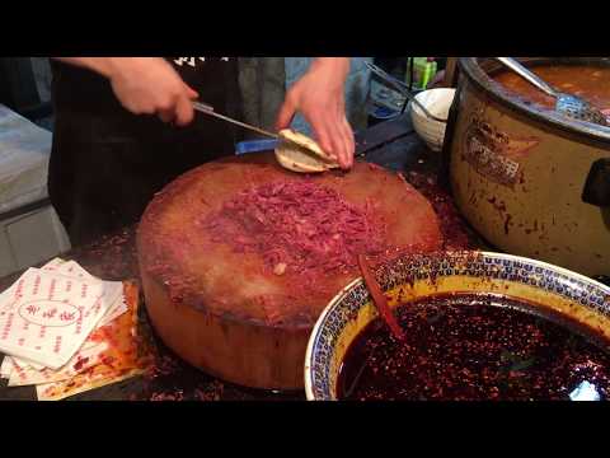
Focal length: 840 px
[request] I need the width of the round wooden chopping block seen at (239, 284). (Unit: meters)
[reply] approximately 0.401 meters
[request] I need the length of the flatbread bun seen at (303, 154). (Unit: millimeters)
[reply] approximately 99 millimeters
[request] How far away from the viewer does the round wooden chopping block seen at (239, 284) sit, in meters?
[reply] approximately 1.141 meters
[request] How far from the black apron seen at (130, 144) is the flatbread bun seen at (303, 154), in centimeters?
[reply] approximately 35.6 centimeters
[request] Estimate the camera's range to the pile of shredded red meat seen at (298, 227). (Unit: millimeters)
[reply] approximately 1205 millimeters
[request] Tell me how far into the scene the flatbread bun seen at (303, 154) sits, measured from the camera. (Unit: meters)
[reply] approximately 1.348 meters
